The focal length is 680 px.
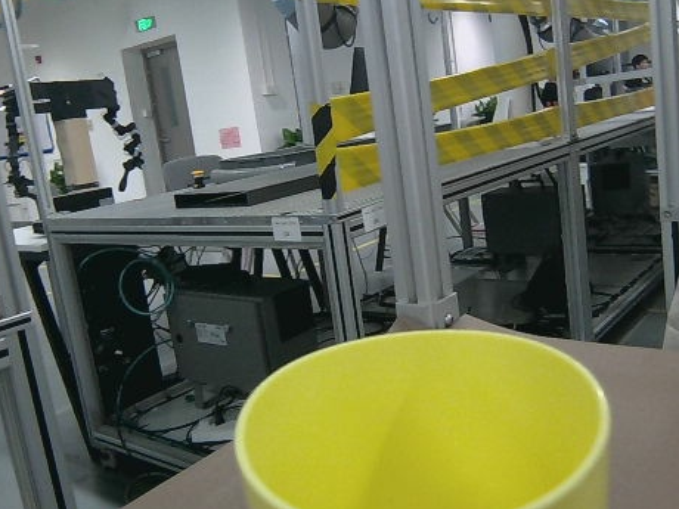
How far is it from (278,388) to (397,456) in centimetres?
3.8

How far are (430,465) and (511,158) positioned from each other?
5.858ft

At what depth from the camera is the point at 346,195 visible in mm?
1433

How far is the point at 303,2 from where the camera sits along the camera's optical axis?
1.307m

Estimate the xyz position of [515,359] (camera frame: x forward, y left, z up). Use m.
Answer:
(0.157, -0.041, -0.024)

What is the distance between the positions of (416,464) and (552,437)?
0.123 feet

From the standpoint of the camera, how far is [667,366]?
1.266 feet

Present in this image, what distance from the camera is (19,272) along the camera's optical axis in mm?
921

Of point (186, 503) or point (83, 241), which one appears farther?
point (83, 241)

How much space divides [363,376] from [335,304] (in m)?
1.264

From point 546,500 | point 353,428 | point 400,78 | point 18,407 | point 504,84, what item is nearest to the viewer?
point 546,500

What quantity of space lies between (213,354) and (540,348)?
6.826ft

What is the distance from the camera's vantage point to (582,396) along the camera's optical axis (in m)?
0.138

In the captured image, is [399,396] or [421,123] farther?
[421,123]

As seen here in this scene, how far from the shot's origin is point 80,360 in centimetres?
222.3

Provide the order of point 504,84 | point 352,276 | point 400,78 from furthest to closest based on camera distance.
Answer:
point 504,84
point 352,276
point 400,78

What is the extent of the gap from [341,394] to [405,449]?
2.2cm

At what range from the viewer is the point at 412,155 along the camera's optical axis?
0.451 m

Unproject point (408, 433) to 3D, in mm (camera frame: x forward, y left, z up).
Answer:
(171, -17, -44)

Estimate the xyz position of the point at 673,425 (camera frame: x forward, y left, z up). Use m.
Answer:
(0.326, -0.162, -0.083)

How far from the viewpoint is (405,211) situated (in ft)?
1.541

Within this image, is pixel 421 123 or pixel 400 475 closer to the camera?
pixel 400 475

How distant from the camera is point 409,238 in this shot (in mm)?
471
